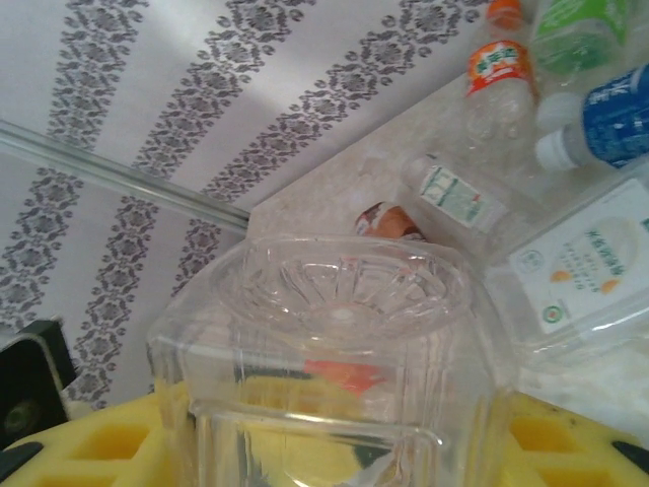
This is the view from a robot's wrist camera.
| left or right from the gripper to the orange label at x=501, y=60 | right |
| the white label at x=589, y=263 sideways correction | 15.7 cm to the right |
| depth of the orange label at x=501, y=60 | 33.0 cm |
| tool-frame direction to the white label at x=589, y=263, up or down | down |
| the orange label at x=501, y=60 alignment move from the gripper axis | 14.8 cm to the right, then 7.0 cm up |
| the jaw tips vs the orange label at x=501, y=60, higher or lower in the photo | lower |
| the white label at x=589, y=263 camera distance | 23.4 cm |
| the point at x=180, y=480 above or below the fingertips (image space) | below |
